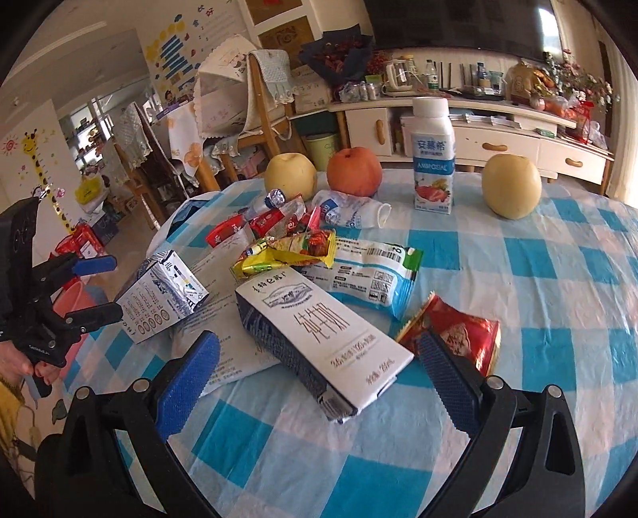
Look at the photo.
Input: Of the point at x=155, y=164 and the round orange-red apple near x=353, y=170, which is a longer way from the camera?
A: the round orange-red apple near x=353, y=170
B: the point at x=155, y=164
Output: B
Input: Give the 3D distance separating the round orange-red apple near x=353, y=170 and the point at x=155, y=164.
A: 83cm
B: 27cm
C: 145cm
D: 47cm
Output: C
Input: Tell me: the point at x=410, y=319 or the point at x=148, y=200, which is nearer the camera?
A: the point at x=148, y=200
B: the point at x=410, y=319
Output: B
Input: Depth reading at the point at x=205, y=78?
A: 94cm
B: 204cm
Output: A
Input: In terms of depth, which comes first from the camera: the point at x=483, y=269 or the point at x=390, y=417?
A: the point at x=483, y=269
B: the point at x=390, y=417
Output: B
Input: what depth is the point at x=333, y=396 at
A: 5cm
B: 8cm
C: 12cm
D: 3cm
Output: C
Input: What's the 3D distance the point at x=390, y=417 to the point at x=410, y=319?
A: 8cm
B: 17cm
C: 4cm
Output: A
